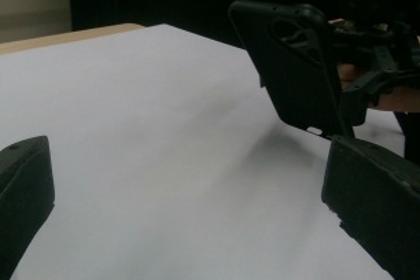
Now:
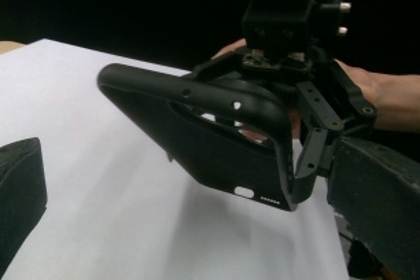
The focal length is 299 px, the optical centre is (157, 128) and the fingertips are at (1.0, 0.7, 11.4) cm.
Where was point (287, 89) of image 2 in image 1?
[366, 51]
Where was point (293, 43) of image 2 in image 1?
[376, 12]
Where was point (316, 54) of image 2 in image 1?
[401, 28]
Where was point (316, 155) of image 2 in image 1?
[364, 82]
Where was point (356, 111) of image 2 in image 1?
[414, 65]
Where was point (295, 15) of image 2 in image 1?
out of view
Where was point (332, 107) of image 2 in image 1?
[395, 62]
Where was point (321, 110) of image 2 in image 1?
[384, 62]
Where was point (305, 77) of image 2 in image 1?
[383, 42]
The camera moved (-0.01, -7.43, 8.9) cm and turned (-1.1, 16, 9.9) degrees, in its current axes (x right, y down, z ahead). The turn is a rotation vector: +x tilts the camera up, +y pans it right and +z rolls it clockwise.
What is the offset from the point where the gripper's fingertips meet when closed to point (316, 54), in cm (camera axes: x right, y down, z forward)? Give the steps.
Same point in image 1: (401, 28)
Lens distortion: small
Without the rotation = (401, 28) rotated by (1.1, -16, -9.9) degrees = (270, 9)
Shift in x = 270 − 316 = -46 px
Pixels from centre = 270 − 157 = 113 px
Depth = (focal length × move right − pixels from centre × move ahead) ÷ shift = (299 × (-0.01) − 113 × 8.9) ÷ (-46) = (-2.99 − 1005.7) ÷ (-46) = -1008.69 ÷ (-46) = 21.9 cm
Right of the camera = (x − centre x) × depth ÷ focal length = (316 − 157) × 21.9 ÷ 299 = 11.6 cm
Down from the camera = (y − centre y) × depth ÷ focal length = (54 − 128) × 21.9 ÷ 299 = -5.4 cm
Offset = (right, down, depth) − fingertips = (11.6, -5.4, 21.9) − (1.0, 0.7, 11.4) = (10.6, -6.1, 10.5) cm
Between the fingers? no
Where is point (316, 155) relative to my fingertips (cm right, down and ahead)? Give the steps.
Same point in image 1: (364, 82)
Lens distortion: small
Without the rotation = (364, 82) rotated by (1.1, -16, -9.9) degrees = (250, 58)
Shift in y = 58 − 155 = -97 px
Pixels from centre = 58 − 128 = -70 px
Depth = (focal length × move down − pixels from centre × move ahead) ÷ shift = (299 × (-7.43) − (-70) × 8.9) ÷ (-97) = (-2221.57 − (-623)) ÷ (-97) = -1598.57 ÷ (-97) = 16.5 cm
Right of the camera = (x − centre x) × depth ÷ focal length = (316 − 157) × 16.5 ÷ 299 = 8.8 cm
Down from the camera = (y − centre y) × depth ÷ focal length = (155 − 128) × 16.5 ÷ 299 = 1.5 cm
Offset = (right, down, depth) − fingertips = (8.8, 1.5, 16.5) − (1.0, 0.7, 11.4) = (7.8, 0.8, 5.1) cm
Between the fingers? no
